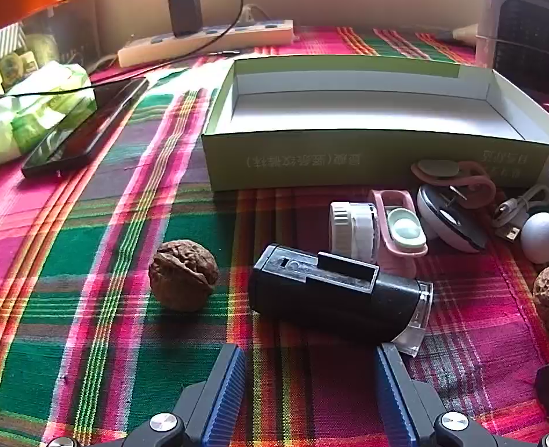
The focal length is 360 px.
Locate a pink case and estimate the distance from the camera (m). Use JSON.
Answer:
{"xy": [400, 231], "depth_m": 0.137}

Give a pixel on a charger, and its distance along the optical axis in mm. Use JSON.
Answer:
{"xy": [185, 13], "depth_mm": 437}

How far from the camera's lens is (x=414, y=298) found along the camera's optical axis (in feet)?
0.371

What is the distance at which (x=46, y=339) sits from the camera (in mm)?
136

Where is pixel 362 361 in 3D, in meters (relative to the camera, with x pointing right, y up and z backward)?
(0.032, -0.050, -0.120)

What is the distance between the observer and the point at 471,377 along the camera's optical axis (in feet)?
0.356

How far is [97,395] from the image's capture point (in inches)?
4.56

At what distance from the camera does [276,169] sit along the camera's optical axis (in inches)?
7.34

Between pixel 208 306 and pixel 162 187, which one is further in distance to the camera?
pixel 162 187

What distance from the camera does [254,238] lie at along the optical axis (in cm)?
17.2

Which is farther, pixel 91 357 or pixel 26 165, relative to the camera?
pixel 26 165

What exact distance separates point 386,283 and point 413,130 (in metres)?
0.091

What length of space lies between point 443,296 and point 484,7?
331mm

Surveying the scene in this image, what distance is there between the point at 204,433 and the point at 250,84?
11.03 inches

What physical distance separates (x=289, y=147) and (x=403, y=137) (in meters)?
0.058

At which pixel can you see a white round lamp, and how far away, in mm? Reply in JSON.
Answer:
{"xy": [353, 231], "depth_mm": 139}

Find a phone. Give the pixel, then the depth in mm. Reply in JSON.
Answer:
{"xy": [84, 130], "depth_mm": 293}

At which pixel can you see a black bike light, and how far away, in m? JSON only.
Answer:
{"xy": [339, 295], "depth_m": 0.118}

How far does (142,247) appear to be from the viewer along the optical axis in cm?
17.4

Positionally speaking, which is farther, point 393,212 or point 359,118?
point 359,118

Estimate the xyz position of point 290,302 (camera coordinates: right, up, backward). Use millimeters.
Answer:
(6, -28, -125)

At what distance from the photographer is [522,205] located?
16.5cm
